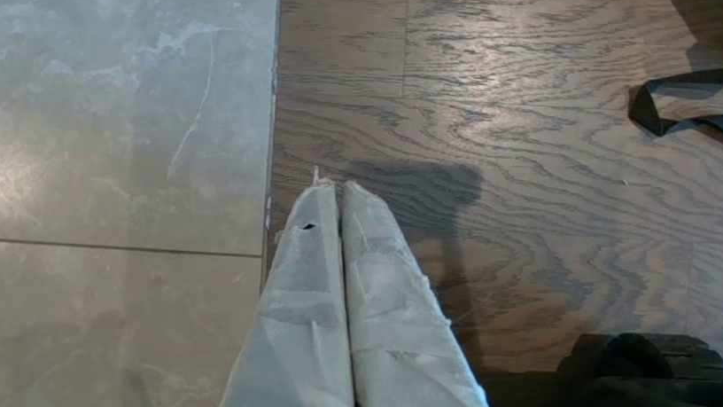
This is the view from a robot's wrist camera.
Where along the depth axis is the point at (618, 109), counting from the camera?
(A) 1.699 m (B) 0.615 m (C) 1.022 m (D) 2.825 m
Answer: (B) 0.615 m
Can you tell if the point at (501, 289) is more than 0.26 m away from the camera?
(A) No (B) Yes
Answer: (B) Yes
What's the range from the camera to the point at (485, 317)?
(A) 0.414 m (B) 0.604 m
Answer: (B) 0.604 m
